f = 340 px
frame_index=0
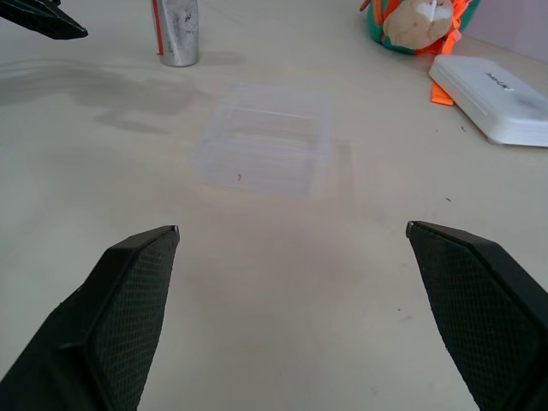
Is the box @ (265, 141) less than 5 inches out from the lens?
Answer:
No.
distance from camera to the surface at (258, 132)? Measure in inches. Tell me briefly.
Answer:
13.0 inches, roughly.
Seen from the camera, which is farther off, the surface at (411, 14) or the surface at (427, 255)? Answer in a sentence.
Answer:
That's the surface at (411, 14).
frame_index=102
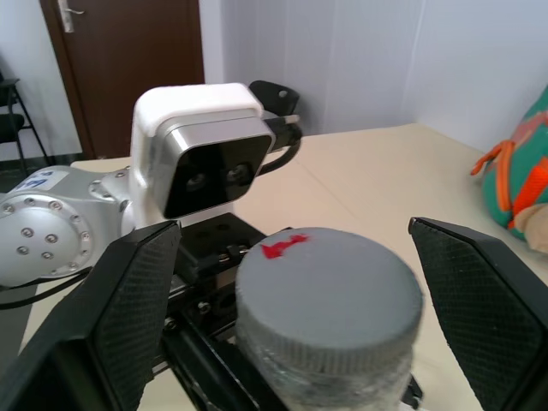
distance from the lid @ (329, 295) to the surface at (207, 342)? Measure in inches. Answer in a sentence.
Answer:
My estimate is 2.2 inches.
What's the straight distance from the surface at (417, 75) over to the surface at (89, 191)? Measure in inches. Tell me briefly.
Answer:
Estimated: 33.2 inches.
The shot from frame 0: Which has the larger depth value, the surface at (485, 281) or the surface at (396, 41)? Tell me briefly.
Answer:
Looks like the surface at (396, 41).
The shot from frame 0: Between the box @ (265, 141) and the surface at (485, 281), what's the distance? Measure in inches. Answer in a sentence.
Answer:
It comes to 10.6 inches.
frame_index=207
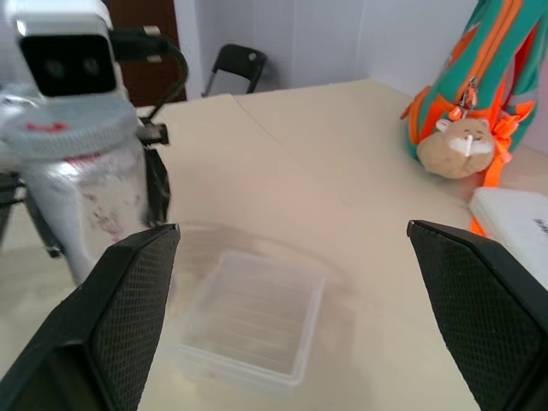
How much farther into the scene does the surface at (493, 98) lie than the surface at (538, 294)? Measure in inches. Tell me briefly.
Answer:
15.2 inches.
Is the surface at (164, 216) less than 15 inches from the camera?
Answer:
Yes.
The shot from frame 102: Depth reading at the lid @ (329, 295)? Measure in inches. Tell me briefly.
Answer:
Approximately 3.1 inches.
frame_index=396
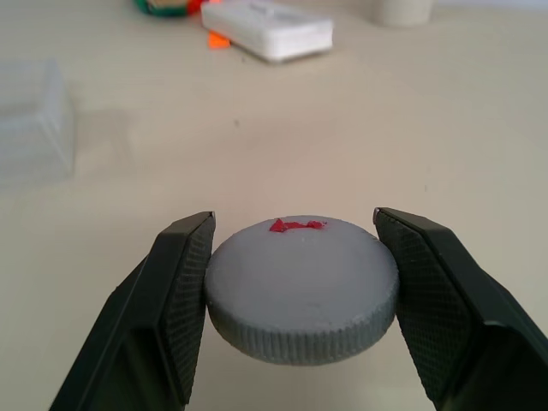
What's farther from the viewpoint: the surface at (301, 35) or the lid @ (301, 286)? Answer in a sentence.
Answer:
The more distant is the surface at (301, 35).
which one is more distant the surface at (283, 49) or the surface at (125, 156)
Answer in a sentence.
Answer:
The surface at (283, 49) is more distant.
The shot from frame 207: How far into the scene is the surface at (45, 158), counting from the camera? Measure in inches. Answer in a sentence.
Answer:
It's 5.6 inches away.
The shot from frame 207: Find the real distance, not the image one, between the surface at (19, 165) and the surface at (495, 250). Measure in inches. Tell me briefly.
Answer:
~6.9 inches
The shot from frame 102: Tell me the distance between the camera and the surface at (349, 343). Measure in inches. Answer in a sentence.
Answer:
That's 2.7 inches.
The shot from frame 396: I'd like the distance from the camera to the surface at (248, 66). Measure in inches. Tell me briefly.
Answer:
Estimated at 14.5 inches.
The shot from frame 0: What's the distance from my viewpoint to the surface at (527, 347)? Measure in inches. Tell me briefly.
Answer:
Depth: 2.3 inches.
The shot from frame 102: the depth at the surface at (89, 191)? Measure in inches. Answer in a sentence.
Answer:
It's about 7.5 inches away.
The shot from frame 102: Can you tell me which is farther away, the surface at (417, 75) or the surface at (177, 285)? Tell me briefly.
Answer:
The surface at (417, 75).
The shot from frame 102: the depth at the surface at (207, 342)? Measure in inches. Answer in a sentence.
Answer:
The surface at (207, 342) sits about 4.5 inches away.
